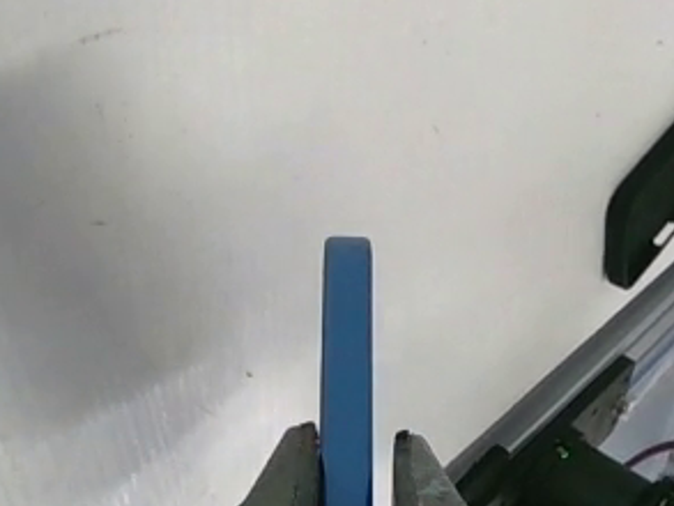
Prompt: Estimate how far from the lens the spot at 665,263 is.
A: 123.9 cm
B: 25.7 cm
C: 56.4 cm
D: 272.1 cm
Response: C

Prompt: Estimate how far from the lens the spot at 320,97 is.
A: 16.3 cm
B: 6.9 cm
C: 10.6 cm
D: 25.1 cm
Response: D

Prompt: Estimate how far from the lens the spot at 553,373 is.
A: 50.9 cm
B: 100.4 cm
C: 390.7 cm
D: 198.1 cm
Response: A

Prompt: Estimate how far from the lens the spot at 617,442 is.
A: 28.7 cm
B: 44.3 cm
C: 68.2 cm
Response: C

